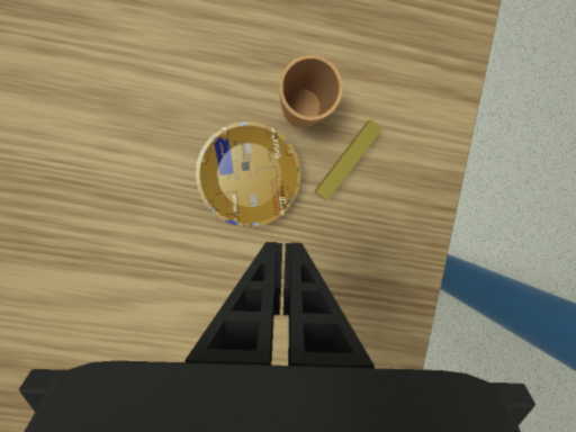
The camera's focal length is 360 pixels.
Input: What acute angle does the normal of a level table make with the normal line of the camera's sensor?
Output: 6 degrees
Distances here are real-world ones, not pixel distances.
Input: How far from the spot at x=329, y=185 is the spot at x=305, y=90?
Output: 10.8 centimeters
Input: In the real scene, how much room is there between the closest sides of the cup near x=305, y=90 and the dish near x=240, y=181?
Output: 1.6 centimeters
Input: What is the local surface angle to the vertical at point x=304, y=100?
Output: 90 degrees
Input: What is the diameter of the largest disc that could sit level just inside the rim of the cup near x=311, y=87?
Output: 5.1 centimeters
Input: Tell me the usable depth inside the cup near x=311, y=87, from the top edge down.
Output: 7.9 centimeters
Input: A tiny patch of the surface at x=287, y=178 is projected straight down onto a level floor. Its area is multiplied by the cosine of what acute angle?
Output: 47 degrees
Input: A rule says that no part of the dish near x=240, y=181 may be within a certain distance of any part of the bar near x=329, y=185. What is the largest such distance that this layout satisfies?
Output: 2.0 centimeters
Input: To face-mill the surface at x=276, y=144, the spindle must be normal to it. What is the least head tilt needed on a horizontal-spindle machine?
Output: 42 degrees
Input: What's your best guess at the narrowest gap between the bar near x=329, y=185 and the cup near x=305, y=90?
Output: 4.4 centimeters
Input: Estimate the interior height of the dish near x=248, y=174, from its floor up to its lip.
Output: 1.8 centimeters
